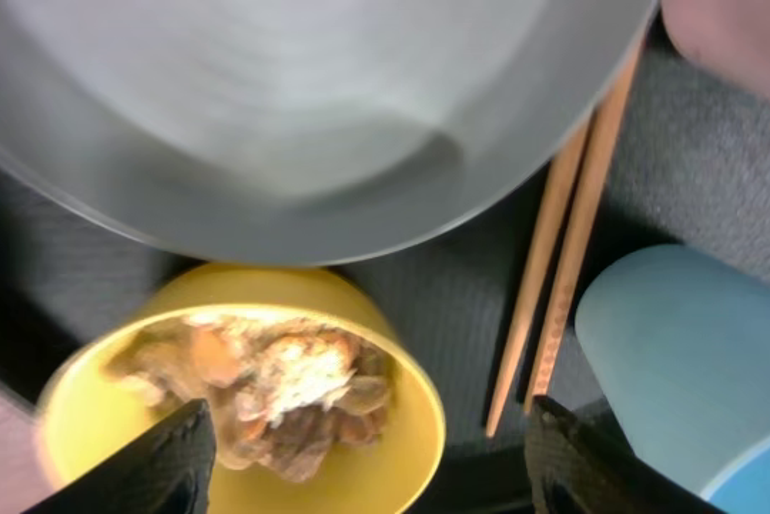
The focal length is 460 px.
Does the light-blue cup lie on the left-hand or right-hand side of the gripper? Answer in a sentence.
To center on the light-blue cup, the arm must translate right.
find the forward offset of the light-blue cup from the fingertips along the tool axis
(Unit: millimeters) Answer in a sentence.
To be level with the light-blue cup, the gripper must still advance 41mm.
